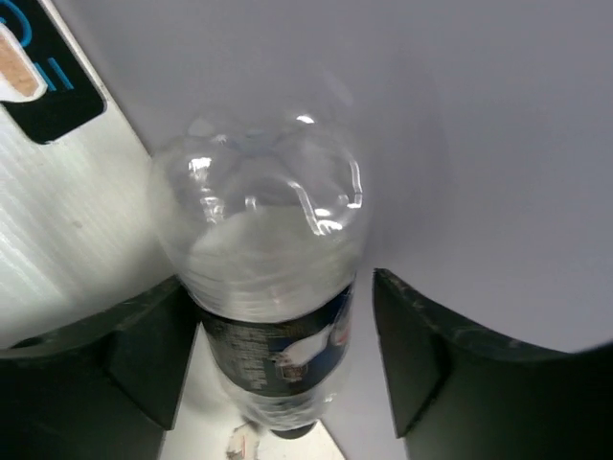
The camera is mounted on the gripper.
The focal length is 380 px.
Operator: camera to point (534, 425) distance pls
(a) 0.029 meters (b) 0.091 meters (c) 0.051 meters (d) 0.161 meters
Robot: (c)
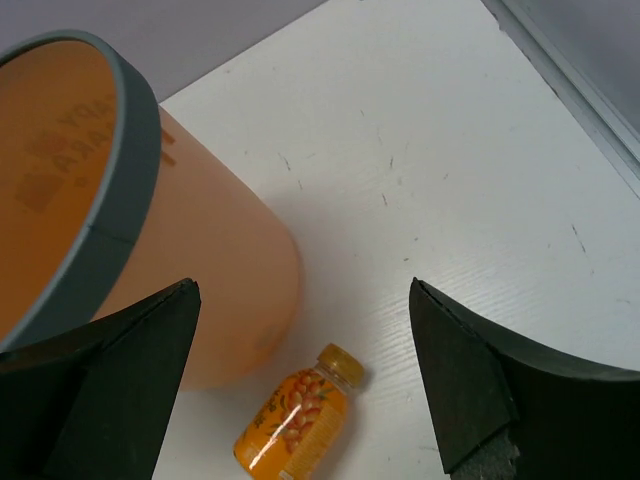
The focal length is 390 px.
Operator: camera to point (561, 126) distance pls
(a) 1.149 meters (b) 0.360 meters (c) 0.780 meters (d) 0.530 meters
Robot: (b)
